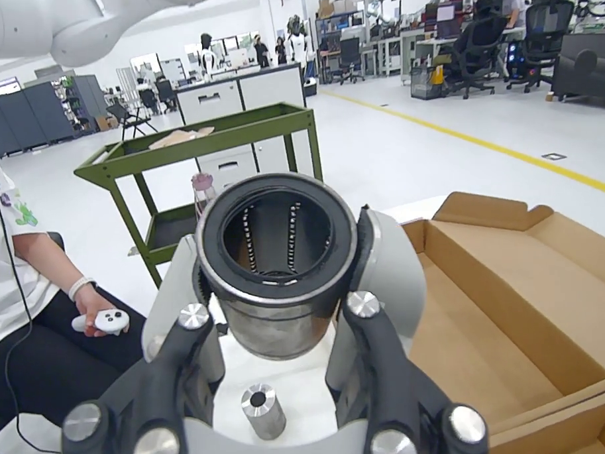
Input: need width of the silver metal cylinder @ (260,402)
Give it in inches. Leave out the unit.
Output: 1.4
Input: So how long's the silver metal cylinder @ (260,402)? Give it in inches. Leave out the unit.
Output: 2.4
